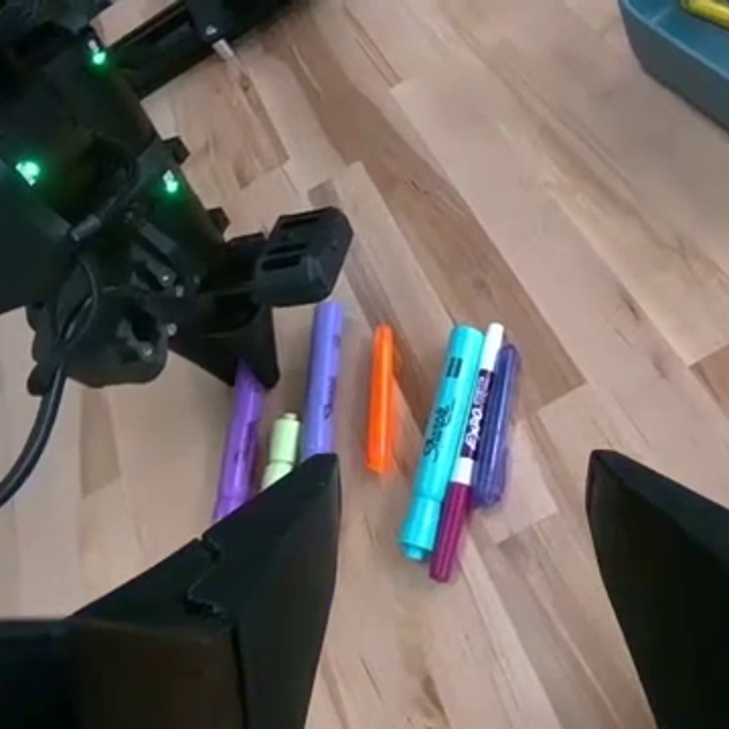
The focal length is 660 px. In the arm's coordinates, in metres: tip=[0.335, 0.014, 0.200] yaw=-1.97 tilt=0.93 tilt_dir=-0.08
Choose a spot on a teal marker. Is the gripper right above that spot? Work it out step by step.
Teal marker: pixel (448, 416)
Going straight down, the gripper lands at: (626, 631)
Gap right in the image ≈ -0.069 m
Gap up in the image ≈ 0.102 m
Image right, in the arm's axes = (cos(yaw), sin(yaw)) = (cos(-1.97), sin(-1.97)) = (-0.389, -0.921)
Image up, in the arm's axes = (-sin(yaw), cos(yaw)) = (0.921, -0.389)
Move = gap right * image right + gap up * image up = -0.069 * (-0.389, -0.921) + 0.102 * (0.921, -0.389) = (0.121, 0.024) m
Goal = tip + move = (0.335, 0.014) + (0.121, 0.024) = (0.456, 0.038) m
Length of the move = sqrt(0.121^2 + 0.024^2) = 0.123 m
Lined up (within 0.02 m)? 0.123 >= 0.02, so no
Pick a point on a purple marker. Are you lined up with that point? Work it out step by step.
Purple marker: pixel (246, 412)
Going straight down, the gripper lands at: (626, 631)
Gap right in the image ≈ -0.189 m
Gap up in the image ≈ 0.122 m
Image right, in the arm's axes = (cos(yaw), sin(yaw)) = (cos(-1.97), sin(-1.97)) = (-0.389, -0.921)
Image up, in the arm's axes = (-sin(yaw), cos(yaw)) = (0.921, -0.389)
Move = gap right * image right + gap up * image up = -0.189 * (-0.389, -0.921) + 0.122 * (0.921, -0.389) = (0.186, 0.127) m
Goal = tip + move = (0.335, 0.014) + (0.186, 0.127) = (0.521, 0.141) m
Length of the move = sqrt(0.186^2 + 0.127^2) = 0.225 m
Lined up (within 0.02 m)? 0.225 >= 0.02, so no
